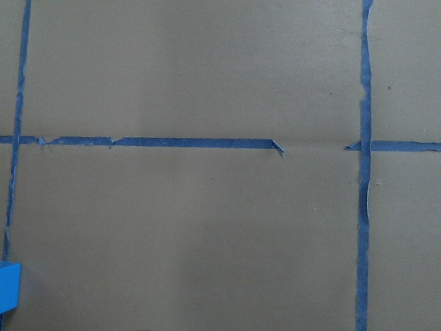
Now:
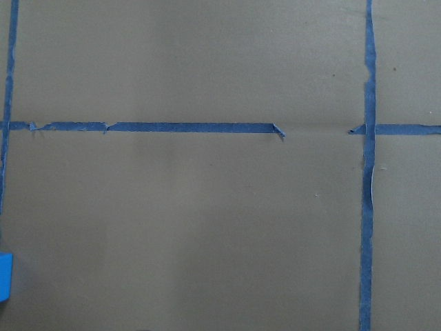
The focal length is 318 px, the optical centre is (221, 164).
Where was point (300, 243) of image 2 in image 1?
[299, 255]
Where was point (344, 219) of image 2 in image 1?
[341, 232]
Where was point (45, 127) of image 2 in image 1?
[53, 142]
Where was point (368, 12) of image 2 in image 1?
[364, 32]
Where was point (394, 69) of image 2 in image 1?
[389, 88]
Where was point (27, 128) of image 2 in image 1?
[37, 142]
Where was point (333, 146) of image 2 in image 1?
[330, 162]
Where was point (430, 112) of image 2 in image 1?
[423, 130]
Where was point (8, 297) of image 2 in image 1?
[16, 305]
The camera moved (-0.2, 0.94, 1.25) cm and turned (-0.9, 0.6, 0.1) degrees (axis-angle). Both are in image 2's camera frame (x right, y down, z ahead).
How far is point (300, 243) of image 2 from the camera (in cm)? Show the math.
Match in image 1: (299, 255)
Lens distortion: small
Corrected for the turn = (299, 255) rotated by (0.9, -0.6, -0.1) degrees = (295, 249)
Parallax in y = 249 - 243 = 6 px, too small to triangulate
Depth: about 30.4 cm
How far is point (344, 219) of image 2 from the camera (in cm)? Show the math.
Match in image 1: (341, 232)
Lens distortion: small
Corrected for the turn = (341, 232) rotated by (0.9, -0.6, -0.1) degrees = (337, 226)
Parallax in x = 337 - 344 = -7 px, too small to triangulate
Depth: about 29.9 cm
